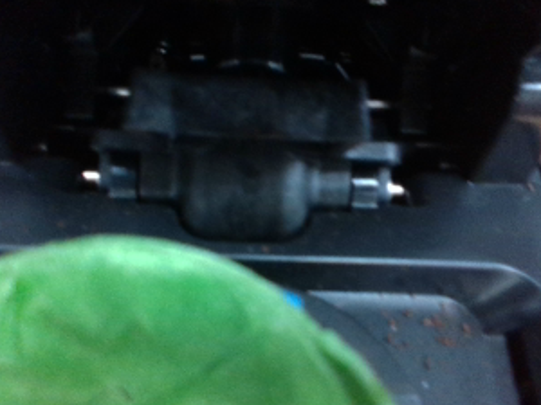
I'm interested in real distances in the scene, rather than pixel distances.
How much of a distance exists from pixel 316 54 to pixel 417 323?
0.091 m

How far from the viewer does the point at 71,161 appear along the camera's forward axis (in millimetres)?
103

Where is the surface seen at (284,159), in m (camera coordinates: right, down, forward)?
(0.002, -0.007, 0.093)

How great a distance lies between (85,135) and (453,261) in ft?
0.245

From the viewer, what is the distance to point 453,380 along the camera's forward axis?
0.092 meters

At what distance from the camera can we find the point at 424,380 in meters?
0.092

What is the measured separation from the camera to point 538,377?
0.294 feet

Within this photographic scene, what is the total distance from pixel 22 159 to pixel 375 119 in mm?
69

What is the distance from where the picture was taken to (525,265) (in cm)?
9.5

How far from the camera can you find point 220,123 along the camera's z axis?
2.77 inches

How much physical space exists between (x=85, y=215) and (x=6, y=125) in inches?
0.80

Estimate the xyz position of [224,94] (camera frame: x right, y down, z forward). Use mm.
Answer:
(-6, -14, 72)

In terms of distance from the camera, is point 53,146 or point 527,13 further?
point 53,146

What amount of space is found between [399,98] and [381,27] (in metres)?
0.015

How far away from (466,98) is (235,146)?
1.74 inches

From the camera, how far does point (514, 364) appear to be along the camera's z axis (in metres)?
0.094

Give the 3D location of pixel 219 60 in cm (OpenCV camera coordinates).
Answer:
(-0.9, -2.6, 10.1)

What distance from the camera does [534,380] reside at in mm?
90

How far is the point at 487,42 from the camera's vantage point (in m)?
0.093

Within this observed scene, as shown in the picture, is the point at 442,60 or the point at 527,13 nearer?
the point at 527,13
